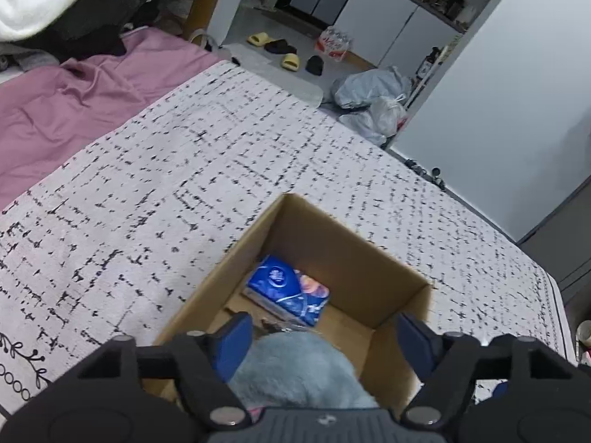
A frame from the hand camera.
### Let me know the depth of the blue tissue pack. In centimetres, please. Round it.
Looks like 29 centimeters.

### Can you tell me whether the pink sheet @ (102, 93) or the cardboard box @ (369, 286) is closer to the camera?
The cardboard box is closest.

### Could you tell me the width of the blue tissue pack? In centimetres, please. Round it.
Somewhere near 7 centimeters.

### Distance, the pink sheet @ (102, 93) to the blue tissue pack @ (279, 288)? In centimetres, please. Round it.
roughly 41 centimeters

